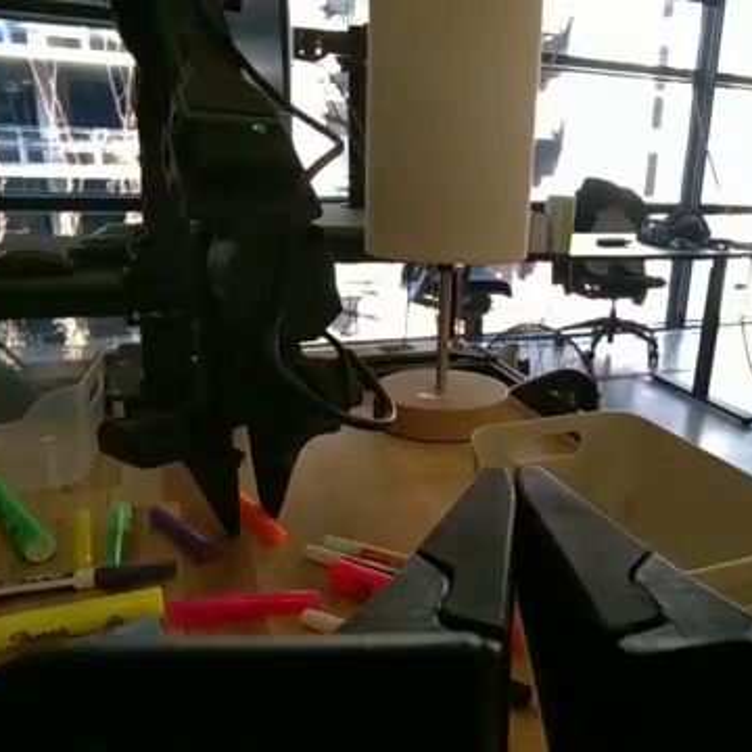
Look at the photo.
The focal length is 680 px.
Operator: Spin the picture half a turn in its own plane. Which side of the purple marker @ 178,531 is the green marker @ 34,542 on then, right or left?
Robot: right
Operator: To start with the rightmost of the two items in the image, which should the arm pick up, the purple marker @ 178,531 or the green marker @ 34,542?
Robot: the purple marker
